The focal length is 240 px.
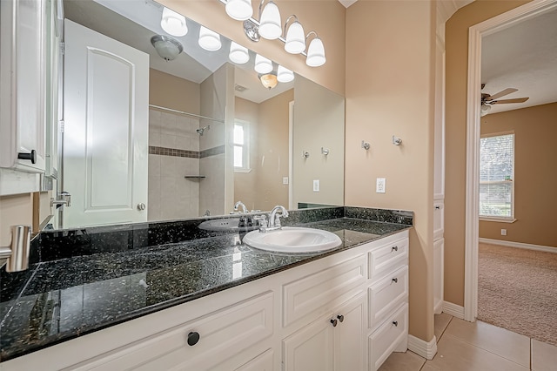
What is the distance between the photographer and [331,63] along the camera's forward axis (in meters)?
2.04

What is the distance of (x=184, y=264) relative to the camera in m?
0.88

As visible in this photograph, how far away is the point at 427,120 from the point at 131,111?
5.82ft

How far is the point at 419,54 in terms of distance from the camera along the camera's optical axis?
67.0 inches

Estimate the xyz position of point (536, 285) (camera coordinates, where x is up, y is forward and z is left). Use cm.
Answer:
(-114, 279, -295)

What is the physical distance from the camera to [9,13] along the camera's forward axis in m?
0.38

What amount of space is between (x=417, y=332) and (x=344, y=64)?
218 centimetres

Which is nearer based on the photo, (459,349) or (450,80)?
(459,349)

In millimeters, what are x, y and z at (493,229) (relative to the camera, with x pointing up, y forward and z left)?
(-856, 4750, -4194)

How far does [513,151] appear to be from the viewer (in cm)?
452

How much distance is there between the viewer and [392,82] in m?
1.84

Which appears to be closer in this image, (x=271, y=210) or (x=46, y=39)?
(x=46, y=39)

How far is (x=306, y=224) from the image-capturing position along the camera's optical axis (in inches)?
71.3

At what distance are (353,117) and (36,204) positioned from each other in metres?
2.02

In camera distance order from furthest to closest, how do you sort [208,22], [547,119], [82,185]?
1. [547,119]
2. [208,22]
3. [82,185]

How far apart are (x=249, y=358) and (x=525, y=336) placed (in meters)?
2.27

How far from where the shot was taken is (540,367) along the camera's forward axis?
1528 mm

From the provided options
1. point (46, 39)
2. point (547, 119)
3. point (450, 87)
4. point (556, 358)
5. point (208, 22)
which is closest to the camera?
point (46, 39)

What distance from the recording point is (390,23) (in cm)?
186

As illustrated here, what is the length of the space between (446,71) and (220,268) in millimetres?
2615

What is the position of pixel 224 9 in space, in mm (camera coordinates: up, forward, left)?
(993, 1374, 301)

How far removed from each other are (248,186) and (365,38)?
5.20ft

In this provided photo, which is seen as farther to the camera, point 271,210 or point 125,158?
point 271,210
